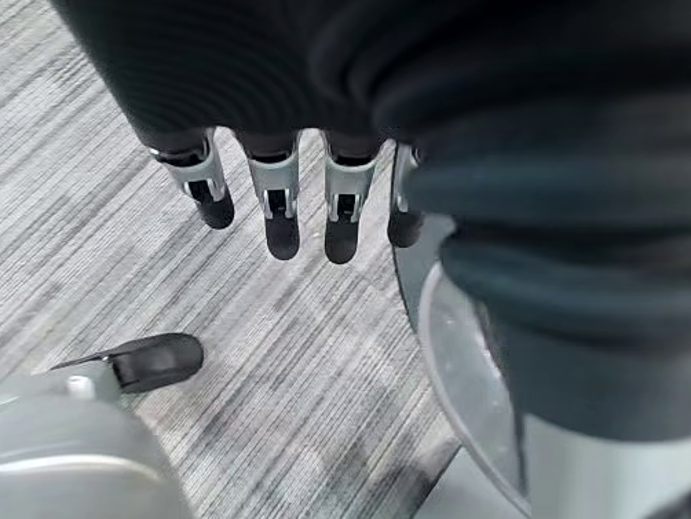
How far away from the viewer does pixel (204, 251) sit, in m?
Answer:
roughly 0.545 meters
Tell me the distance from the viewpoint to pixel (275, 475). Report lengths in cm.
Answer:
roughly 51.3 centimeters
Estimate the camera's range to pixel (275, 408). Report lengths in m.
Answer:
roughly 0.529 meters
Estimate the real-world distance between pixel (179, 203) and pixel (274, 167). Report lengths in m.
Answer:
roughly 0.452 meters
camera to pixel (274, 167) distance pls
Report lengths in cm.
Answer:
roughly 14.0 centimeters
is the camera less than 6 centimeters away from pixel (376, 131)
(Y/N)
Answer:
N
